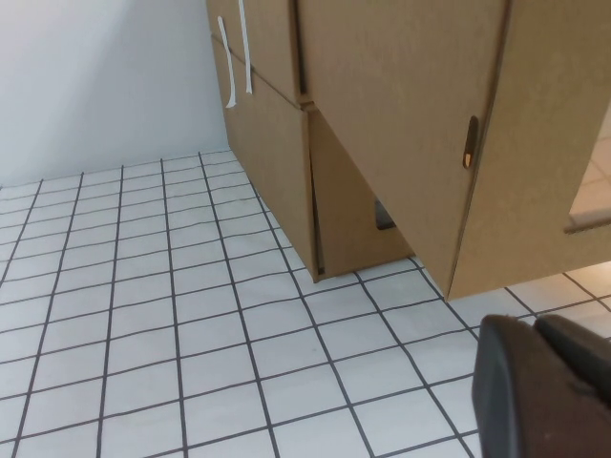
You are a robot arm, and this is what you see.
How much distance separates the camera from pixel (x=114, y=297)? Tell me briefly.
Close to 0.378 m.
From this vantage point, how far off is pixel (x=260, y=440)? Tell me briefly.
Estimated at 0.263 m.
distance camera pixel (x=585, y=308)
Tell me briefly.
Roughly 0.329 m from the viewpoint.
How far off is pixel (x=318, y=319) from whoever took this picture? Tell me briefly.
About 0.336 m.
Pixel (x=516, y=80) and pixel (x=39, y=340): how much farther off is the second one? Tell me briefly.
About 0.182 m.
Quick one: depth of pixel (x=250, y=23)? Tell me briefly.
About 0.378 m from the camera.
